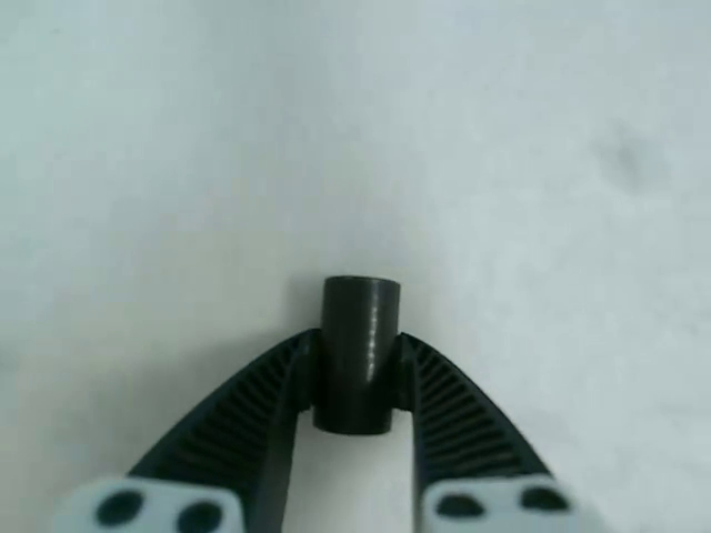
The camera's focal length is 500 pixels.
Quick one: depth of the black sleeve at (361, 334), in centimeters?
=> 12.3 cm
If I drew a straight line from pixel (109, 42) to the black sleeve at (361, 334), how long would it be, in centimeters?
=> 12.0 cm
Estimate depth: pixel (499, 191). Answer in centimeters.
=> 15.5 cm
How far off is pixel (483, 282) from whoever took this picture, in centimeters?
=> 15.1 cm
